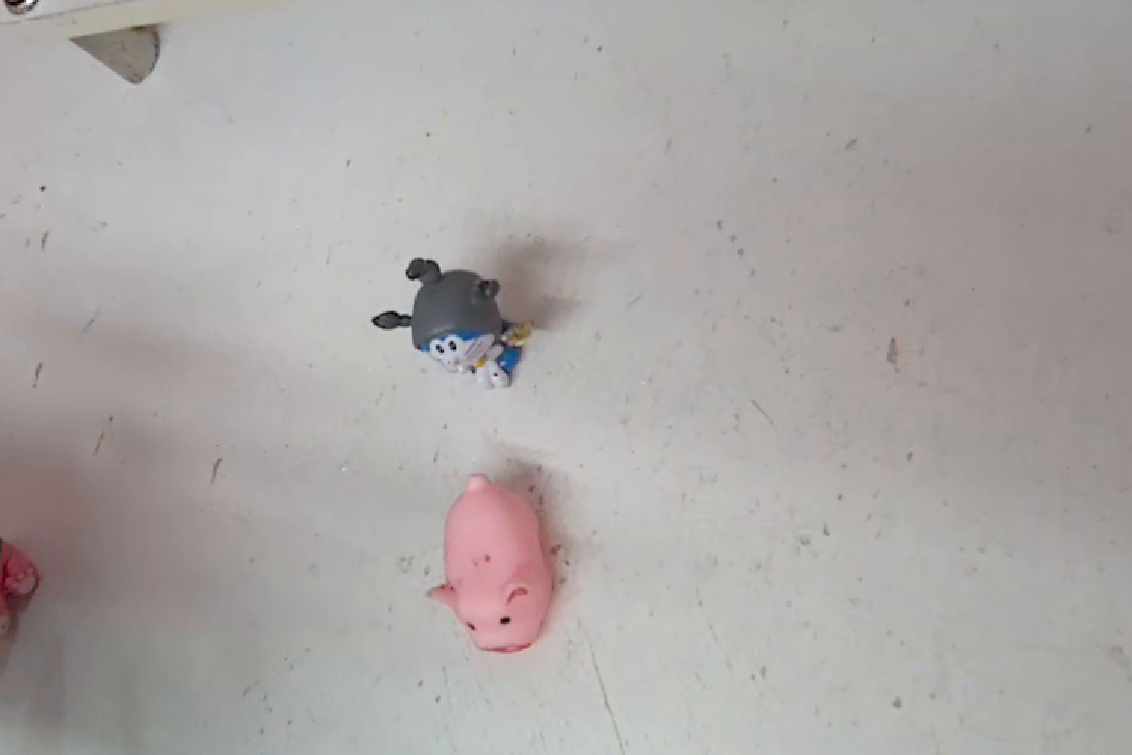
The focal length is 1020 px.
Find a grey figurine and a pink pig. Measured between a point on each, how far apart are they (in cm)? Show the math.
Grey figurine: pixel (459, 325), depth ~ 32.2 cm
Pink pig: pixel (500, 583), depth ~ 30.8 cm
Difference across the image ~ 7.5 cm
Depth difference = 32.2 - 30.8 = 1.4 cm
Straight-line distance = sqrt(difference across the image**2 + depth difference**2) = sqrt(7.5**2 + 1.4**2) = 7.6 cm
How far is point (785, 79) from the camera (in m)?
0.328
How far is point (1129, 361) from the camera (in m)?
0.263
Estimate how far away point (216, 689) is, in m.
0.381
